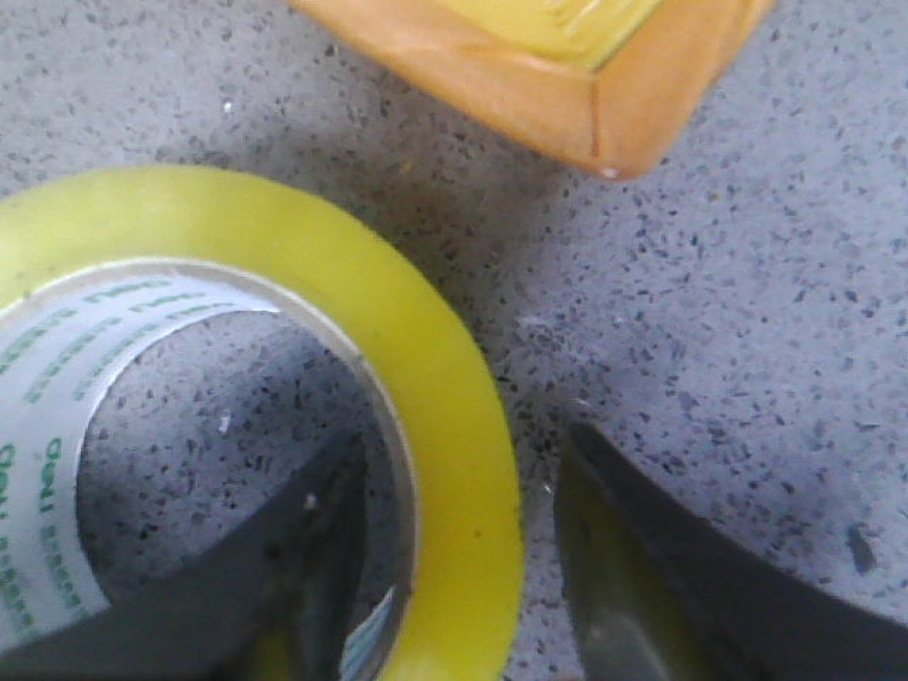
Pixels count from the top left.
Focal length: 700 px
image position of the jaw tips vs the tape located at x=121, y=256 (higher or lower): lower
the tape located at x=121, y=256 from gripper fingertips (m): 0.06
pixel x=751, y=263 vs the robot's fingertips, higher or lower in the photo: higher
